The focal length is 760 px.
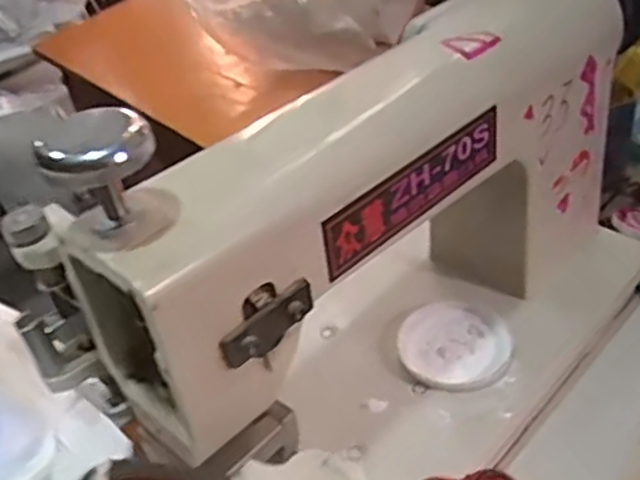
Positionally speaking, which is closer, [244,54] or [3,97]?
[244,54]

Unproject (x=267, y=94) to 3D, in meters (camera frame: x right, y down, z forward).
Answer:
(-0.080, -0.222, 1.158)

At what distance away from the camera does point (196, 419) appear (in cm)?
40.2

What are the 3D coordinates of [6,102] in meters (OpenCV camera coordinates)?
(-0.663, -0.293, 1.647)

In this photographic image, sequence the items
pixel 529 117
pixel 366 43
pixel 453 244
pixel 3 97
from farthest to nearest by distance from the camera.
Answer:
pixel 3 97 > pixel 366 43 > pixel 453 244 > pixel 529 117

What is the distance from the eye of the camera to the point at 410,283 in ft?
2.23

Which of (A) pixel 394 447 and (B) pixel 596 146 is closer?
(A) pixel 394 447

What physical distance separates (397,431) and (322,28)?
0.66 m

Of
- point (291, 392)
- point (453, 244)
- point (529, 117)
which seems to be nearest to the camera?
point (529, 117)

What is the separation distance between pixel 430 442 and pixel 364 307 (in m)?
0.14

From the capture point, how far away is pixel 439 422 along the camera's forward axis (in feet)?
1.84

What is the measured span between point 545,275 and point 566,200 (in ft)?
0.23

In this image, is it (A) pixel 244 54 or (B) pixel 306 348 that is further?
(A) pixel 244 54

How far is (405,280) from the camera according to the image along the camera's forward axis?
2.242ft

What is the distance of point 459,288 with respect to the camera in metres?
0.66

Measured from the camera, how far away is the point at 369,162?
0.43 metres

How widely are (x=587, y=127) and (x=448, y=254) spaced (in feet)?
0.55

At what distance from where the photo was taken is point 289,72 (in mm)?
1115

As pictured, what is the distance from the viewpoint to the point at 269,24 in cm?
105.6

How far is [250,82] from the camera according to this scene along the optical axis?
115.5 cm

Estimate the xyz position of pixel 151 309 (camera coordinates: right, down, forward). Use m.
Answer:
(-0.077, 0.032, 0.353)

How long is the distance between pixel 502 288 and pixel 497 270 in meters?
0.02

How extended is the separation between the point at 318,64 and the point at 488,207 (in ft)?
1.72
